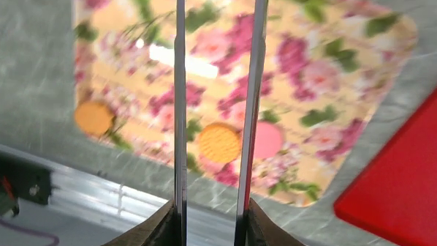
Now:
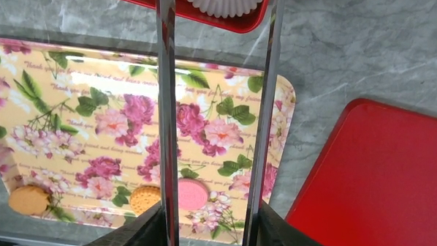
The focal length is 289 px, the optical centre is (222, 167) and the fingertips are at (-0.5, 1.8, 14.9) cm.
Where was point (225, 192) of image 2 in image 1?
[299, 145]
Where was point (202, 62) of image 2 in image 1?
out of view
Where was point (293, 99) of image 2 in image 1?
[409, 48]
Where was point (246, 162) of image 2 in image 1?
[333, 114]
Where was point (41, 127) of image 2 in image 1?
[136, 36]
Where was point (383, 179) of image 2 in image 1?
out of view
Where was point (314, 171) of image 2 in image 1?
[394, 139]
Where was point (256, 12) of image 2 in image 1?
out of view
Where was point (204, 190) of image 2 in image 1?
[279, 139]
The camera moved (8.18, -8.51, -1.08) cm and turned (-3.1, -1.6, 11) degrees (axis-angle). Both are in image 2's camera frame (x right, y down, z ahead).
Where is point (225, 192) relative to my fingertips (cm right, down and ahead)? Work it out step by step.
Same point in image 1: (299, 145)
Lens distortion: small
Corrected for the turn = (299, 145) rotated by (3.1, 1.6, -11) degrees = (301, 114)
Shift in y = 114 − 192 = -78 px
Pixels from centre = 114 − 167 = -53 px
Depth = (focal length × move down − pixels from centre × move ahead) / shift = (289 × (-8.51) − (-53) × (-1.08)) / (-78) = (-2459.39 − 57.24) / (-78) = -2516.63 / (-78) = 32.3 cm
Right of the camera = (x − centre x) × depth / focal length = (225 − 222) × 32.3 / 289 = 0.3 cm
Down from the camera = (y − centre y) × depth / focal length = (192 − 167) × 32.3 / 289 = 2.8 cm
Offset = (right, down, depth) − fingertips = (0.3, 2.8, 32.3) − (-0.5, 1.8, 14.9) = (0.8, 1.0, 17.4) cm
Between the fingers? no
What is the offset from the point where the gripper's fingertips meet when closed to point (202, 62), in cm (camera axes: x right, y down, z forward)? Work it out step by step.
Same point in image 1: out of view, so can't triangulate
Depth ≈ 22.7 cm
Right of the camera = (x − centre x) × depth / focal length = (202 − 222) × 22.7 / 289 = -1.6 cm
Down from the camera = (y − centre y) × depth / focal length = (62 − 167) × 22.7 / 289 = -8.2 cm
Offset = (right, down, depth) − fingertips = (-1.6, -8.2, 22.7) − (-0.5, 1.8, 14.9) = (-1.1, -10.0, 7.8) cm
Between the fingers? no
